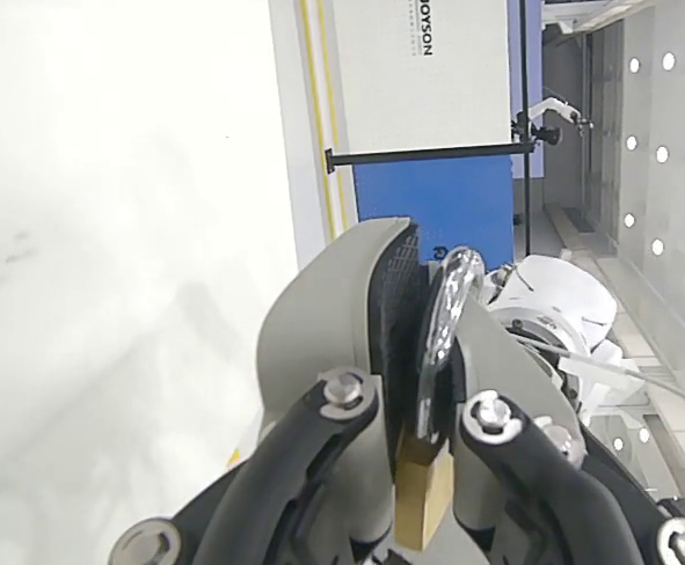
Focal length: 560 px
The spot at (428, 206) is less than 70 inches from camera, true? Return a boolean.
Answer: False
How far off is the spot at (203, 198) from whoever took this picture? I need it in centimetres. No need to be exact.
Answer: Depth: 46 centimetres.
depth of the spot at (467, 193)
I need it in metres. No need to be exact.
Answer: Estimated at 3.15 metres.
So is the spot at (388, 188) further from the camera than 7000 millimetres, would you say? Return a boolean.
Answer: False
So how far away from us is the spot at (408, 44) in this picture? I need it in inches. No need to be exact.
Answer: Somewhere near 113 inches.
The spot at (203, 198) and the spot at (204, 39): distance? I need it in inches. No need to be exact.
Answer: approx 5 inches
